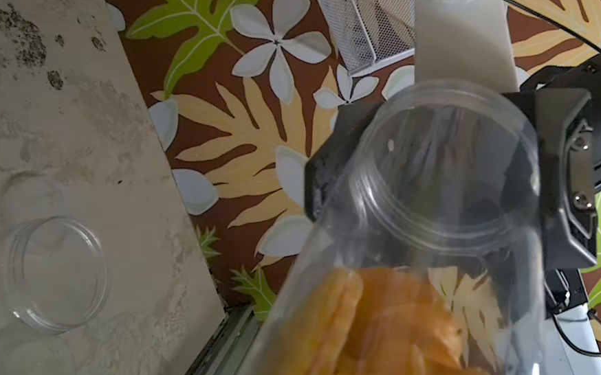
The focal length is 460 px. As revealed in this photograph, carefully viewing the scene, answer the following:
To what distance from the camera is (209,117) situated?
740 millimetres

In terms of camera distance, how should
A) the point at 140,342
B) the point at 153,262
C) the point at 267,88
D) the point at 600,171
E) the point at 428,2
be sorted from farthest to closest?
1. the point at 267,88
2. the point at 153,262
3. the point at 140,342
4. the point at 600,171
5. the point at 428,2

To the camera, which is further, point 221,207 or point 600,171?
point 221,207

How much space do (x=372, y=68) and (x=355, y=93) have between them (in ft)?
0.219

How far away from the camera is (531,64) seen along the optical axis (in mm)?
599

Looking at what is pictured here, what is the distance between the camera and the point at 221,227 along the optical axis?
0.776 m

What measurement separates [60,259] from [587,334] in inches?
13.97

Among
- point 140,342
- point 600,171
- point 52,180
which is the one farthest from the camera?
point 140,342

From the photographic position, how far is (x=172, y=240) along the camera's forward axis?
2.143ft

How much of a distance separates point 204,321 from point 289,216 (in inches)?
6.92

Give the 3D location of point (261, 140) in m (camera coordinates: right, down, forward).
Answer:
(-0.050, -0.067, 0.728)

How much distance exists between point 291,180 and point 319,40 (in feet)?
0.660

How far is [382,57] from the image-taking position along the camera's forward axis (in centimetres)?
61.9

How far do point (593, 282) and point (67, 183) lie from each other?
0.693 m

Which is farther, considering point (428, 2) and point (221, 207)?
point (221, 207)

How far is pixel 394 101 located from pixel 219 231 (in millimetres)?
666

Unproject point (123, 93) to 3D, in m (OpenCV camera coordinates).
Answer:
(-0.204, -0.111, 0.639)

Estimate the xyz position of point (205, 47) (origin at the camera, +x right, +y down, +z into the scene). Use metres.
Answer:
(-0.127, -0.191, 0.717)

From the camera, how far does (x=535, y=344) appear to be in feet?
0.278

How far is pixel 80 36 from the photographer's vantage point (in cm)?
59.3

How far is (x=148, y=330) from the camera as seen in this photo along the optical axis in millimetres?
571

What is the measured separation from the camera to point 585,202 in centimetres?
15.6

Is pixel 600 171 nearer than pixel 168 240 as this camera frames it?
Yes
